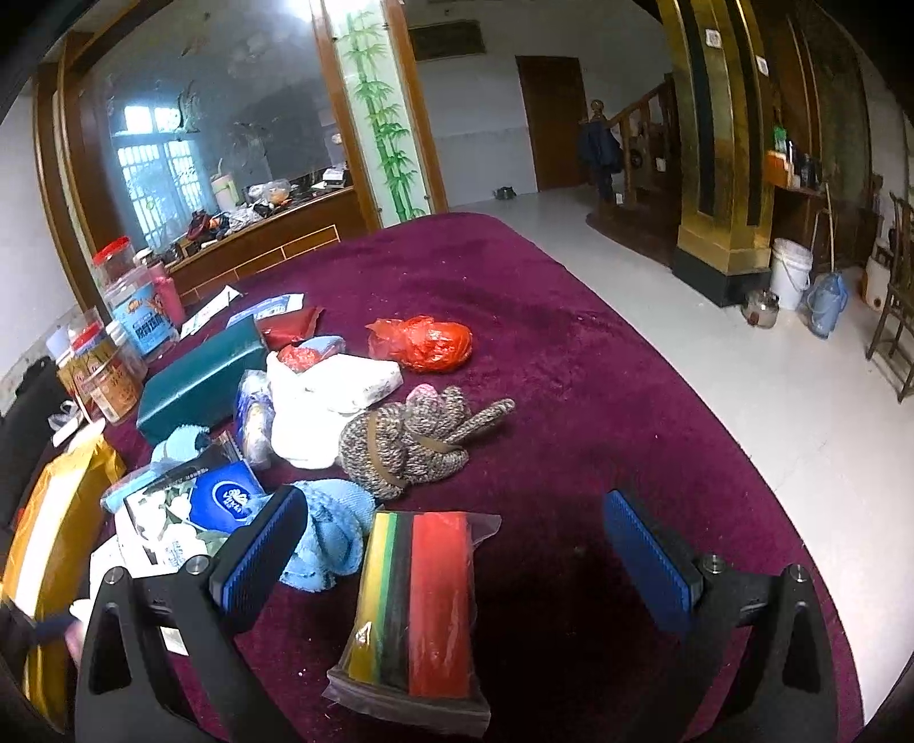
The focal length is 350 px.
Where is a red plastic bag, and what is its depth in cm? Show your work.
Location: (423, 339)
Opposite edges: (368, 342), (472, 345)
Size in pixels = √((472 − 368)² + (345 − 342)²) = 104 px
True size ≈ 7.4 cm
Distance from the camera = focal length × true size / size in pixels = 350 × 7.4 / 104 = 24.9 cm
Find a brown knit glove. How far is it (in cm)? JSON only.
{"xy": [412, 440], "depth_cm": 16.6}
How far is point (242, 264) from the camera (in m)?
1.027
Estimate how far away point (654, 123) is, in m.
2.062
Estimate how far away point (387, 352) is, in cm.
24.8
